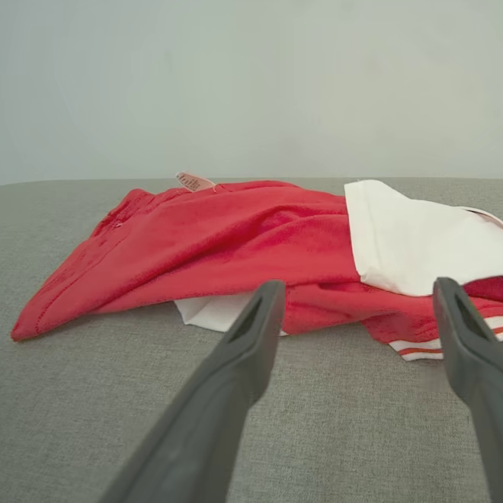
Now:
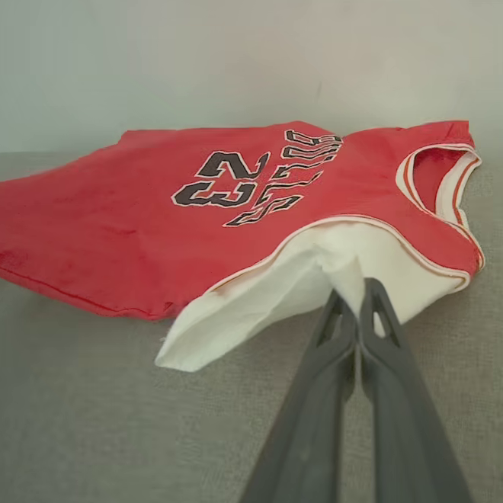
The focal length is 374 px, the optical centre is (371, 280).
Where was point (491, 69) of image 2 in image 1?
[465, 115]
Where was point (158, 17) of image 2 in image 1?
[216, 74]
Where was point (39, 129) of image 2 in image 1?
[74, 166]
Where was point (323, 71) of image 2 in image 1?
[341, 116]
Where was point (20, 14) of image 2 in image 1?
[94, 66]
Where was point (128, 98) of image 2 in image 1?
[172, 138]
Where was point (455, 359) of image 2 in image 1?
hidden
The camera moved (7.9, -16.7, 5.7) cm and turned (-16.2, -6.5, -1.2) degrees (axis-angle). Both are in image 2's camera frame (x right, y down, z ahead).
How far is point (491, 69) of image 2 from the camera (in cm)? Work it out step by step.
In image 1: (465, 115)
Lens distortion: small
Corrected for the turn = (465, 115) rotated by (16.2, 6.5, 1.2) degrees = (542, -42)
Disparity in y = -42 − 69 = -111 px
Pixels from centre = -42 − 280 = -322 px
Depth = (focal length × move down − pixels from centre × move ahead) / disparity = (374 × (-16.7) − (-322) × 5.7) / (-111) = (-6245.8 − (-1835.4)) / (-111) = -4410.4 / (-111) = 39.7 cm
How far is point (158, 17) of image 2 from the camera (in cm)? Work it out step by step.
In image 1: (216, 74)
Lens distortion: too large to triangulate
Estimated depth ≈ 42.9 cm
